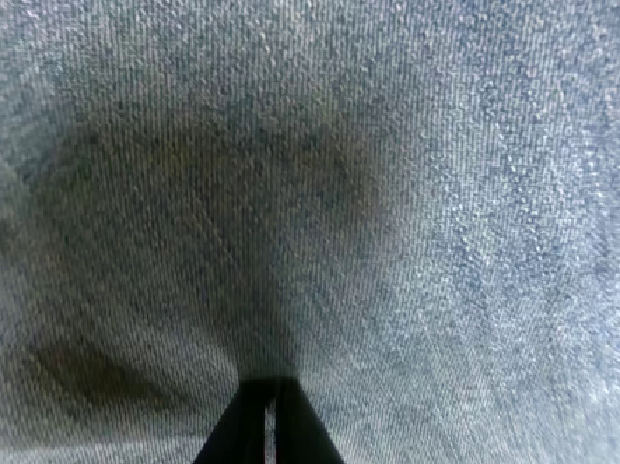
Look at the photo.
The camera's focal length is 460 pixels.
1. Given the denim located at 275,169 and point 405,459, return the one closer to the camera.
The denim located at 275,169
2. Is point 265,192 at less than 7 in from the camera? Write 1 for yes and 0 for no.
1
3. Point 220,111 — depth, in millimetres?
72 mm
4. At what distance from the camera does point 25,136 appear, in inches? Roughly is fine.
3 in
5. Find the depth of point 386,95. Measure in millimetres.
76 mm
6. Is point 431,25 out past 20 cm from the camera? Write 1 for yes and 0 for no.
0
